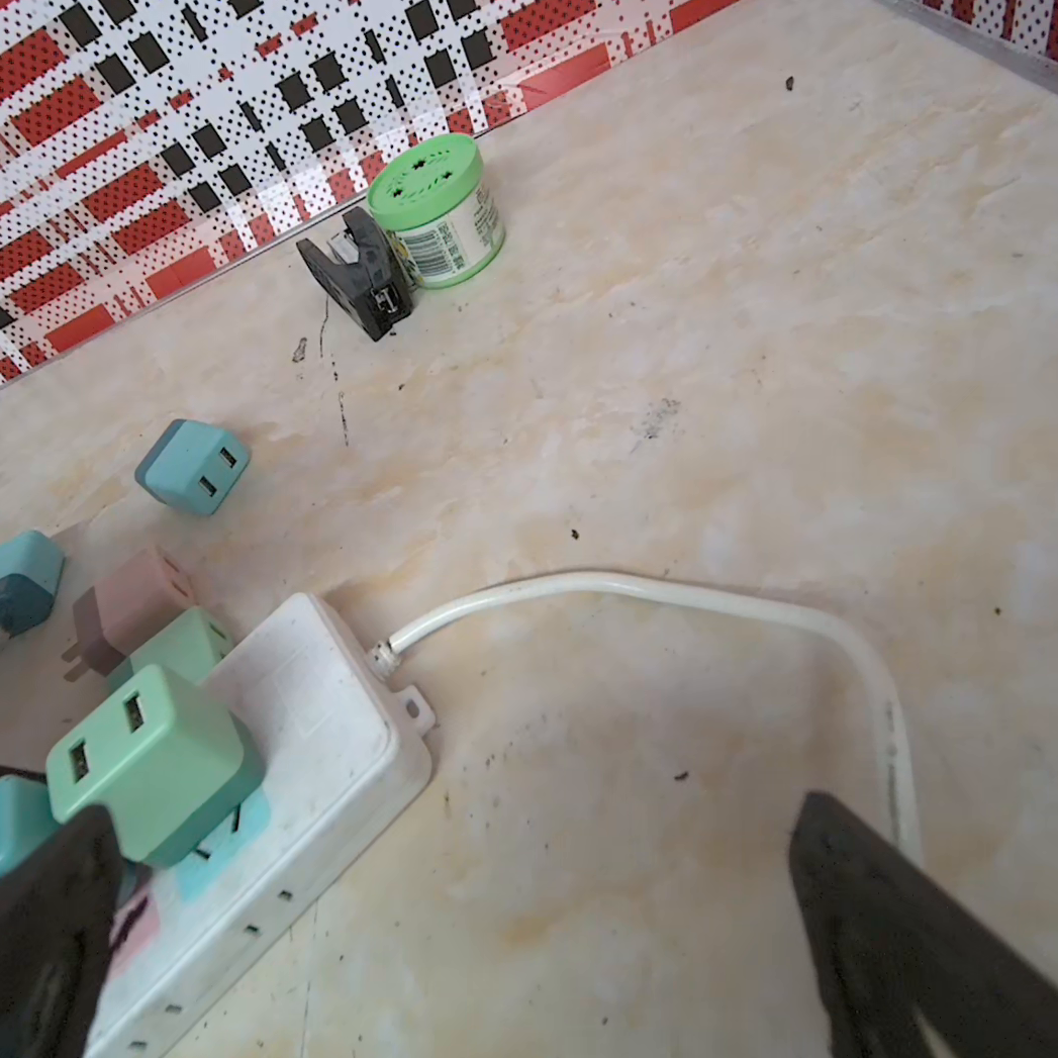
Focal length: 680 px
**Question:** Can you confirm whether the blue square socket block at (195,461) is wider than 3cm?
**Answer:** yep

**Question:** Which direction, right or left, gets the blue square socket block at (195,461) over to the teal plug at (20,570)?
**Answer:** left

**Question:** right or left: where does the teal plug at (20,570) have to go to get to the long white power strip at (337,731)?
**Answer:** right

**Question:** Toward the blue square socket block at (195,461): does the long white power strip at (337,731) go closer to the camera or farther from the camera?
**Answer:** farther

**Question:** When the teal plug at (20,570) is the comparison point, does the long white power strip at (337,731) sit closer to the camera or farther from it?
**Answer:** closer

**Question:** For reaching the long white power strip at (337,731), does the blue square socket block at (195,461) go up or down in the picture?
**Answer:** down

**Question:** For the long white power strip at (337,731) to reach the teal plug at (20,570), which vertical direction in the image does it need to move?
**Answer:** up

